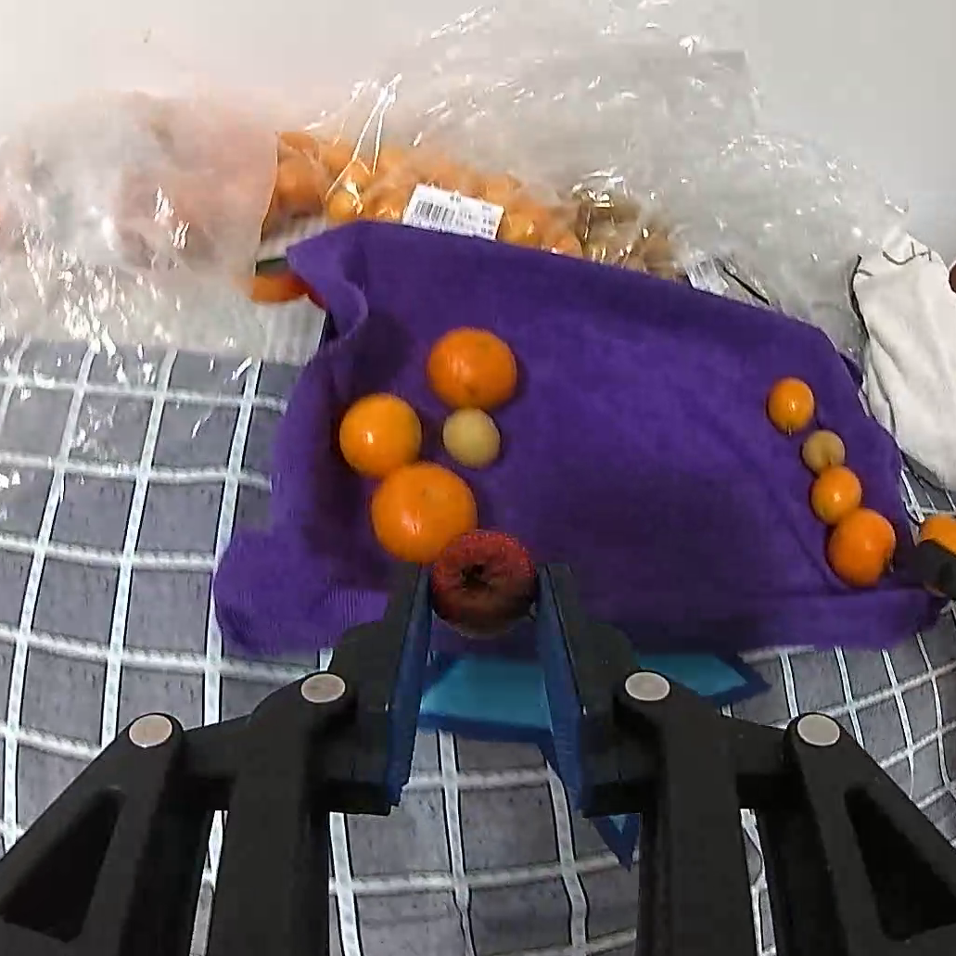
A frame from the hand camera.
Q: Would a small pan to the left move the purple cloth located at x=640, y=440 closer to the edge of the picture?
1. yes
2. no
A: 1.
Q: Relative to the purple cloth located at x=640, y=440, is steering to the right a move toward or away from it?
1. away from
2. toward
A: 2.
